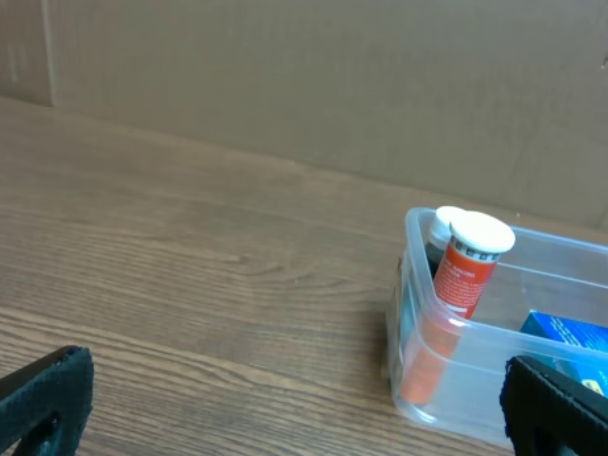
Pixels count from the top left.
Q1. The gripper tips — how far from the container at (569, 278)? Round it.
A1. 0.34 meters.

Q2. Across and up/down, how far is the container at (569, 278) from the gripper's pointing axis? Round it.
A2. Right 0.22 meters; down 0.12 meters.

